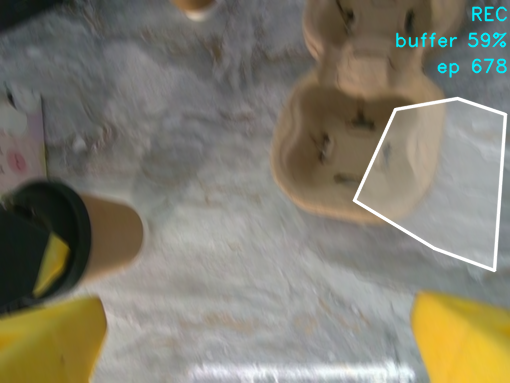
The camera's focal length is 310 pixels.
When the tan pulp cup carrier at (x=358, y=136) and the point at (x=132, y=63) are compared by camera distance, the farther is the point at (x=132, y=63).
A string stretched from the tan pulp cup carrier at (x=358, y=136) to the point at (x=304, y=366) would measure 189 millimeters.
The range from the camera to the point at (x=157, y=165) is 329 millimeters.
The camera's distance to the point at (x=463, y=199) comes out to 228 millimeters.
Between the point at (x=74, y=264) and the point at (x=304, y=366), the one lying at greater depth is the point at (x=304, y=366).
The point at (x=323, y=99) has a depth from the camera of 234 millimeters.
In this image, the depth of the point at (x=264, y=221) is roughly 278 millimeters.
